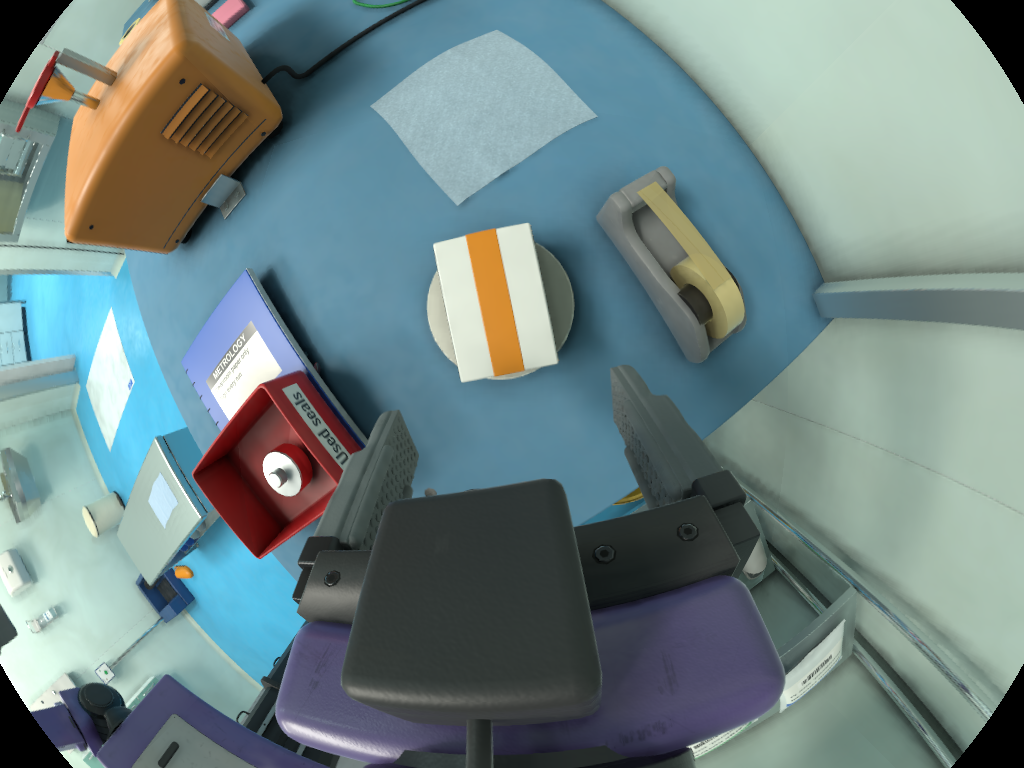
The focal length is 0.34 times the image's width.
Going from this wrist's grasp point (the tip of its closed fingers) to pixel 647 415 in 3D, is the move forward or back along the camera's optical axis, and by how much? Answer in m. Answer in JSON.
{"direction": "back", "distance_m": 0.044}

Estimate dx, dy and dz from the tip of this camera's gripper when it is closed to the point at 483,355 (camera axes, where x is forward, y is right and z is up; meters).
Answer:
(0.068, -0.017, 0.032)

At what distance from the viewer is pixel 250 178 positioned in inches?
10.37

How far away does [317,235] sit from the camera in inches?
10.80

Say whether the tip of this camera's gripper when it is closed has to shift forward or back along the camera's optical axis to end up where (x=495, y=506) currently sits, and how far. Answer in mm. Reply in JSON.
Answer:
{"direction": "back", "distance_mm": 107}

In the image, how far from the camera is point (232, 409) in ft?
0.926

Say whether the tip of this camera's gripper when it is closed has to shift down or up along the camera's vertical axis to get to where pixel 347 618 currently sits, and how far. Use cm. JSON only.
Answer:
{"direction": "down", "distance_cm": 3.5}

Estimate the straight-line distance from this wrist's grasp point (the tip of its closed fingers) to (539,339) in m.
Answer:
0.080

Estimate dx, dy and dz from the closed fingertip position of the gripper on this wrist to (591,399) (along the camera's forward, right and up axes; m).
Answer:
(0.134, 0.069, 0.001)

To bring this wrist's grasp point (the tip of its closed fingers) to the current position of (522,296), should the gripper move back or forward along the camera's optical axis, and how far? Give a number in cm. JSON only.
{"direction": "forward", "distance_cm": 6.1}

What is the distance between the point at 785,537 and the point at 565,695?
1.166 meters

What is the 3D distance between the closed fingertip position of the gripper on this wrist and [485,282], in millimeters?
100

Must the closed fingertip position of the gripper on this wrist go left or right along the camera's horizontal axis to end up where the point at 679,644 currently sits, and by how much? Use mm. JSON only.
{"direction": "right", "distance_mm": 28}

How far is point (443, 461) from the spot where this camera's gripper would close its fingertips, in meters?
0.167

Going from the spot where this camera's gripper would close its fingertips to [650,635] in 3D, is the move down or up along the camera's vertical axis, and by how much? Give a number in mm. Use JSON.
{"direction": "down", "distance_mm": 27}

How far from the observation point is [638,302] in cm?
27.8

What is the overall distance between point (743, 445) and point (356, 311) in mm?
923

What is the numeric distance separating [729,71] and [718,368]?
298mm

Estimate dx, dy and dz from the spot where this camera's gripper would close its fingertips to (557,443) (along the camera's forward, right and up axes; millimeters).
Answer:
(141, 41, -37)

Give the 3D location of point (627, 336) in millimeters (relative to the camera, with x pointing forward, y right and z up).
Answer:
(283, 97, 40)
